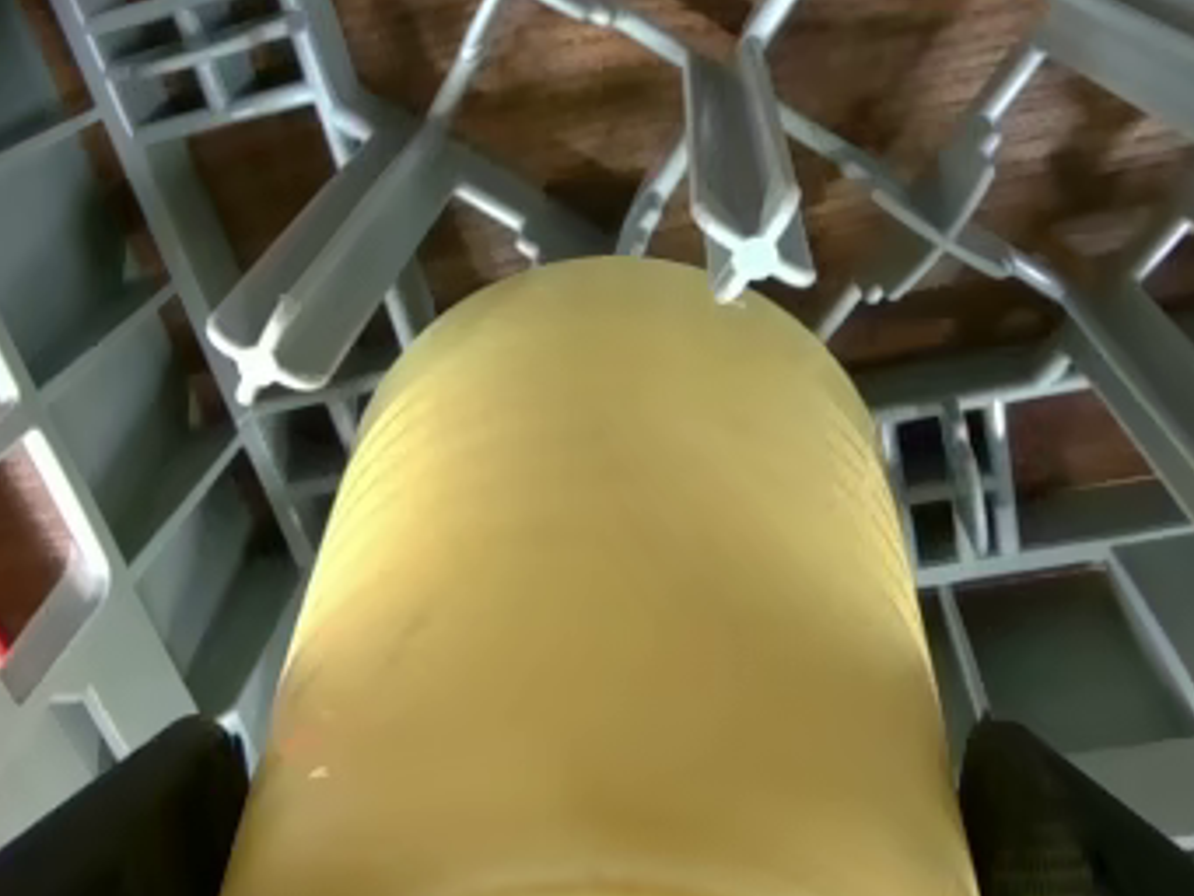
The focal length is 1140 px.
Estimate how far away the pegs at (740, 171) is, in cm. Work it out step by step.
Actual size ≈ 1.0 cm
Endpoints: (689, 181), (789, 162)
Size in pixels = √((789 − 689)² + (181 − 162)²) = 102 px
Depth = focal length × actual size ÷ size in pixels = 1140 × 1.0 ÷ 102 = 11.2 cm
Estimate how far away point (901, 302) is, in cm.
20.3
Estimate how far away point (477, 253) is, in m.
0.20
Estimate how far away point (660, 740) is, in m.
0.07
